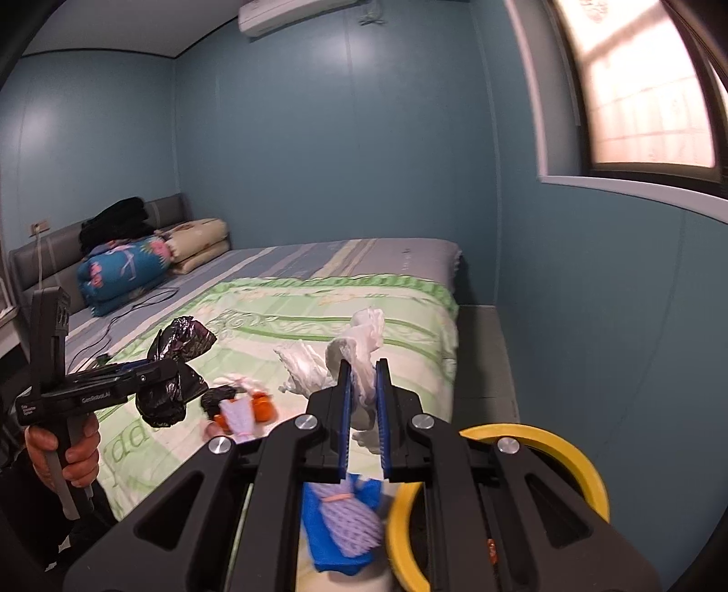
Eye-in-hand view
So how far away from us is the green quilt at pixel [282, 318] in this picture?
31.4in
Which of the folded bedding at pixel [126, 273] and the point at [360, 200] is at the front, depth-wise?
The folded bedding at pixel [126, 273]
For this image, determine the depth of the bed at pixel [400, 296].
31.5in
Measure how far the folded bedding at pixel [126, 273] and the bed at pixel [400, 296] are from each other.
60.7in
Could you figure out which of the point at [321, 444] and the yellow-rimmed bin at pixel [573, 451] is farther away?
The yellow-rimmed bin at pixel [573, 451]
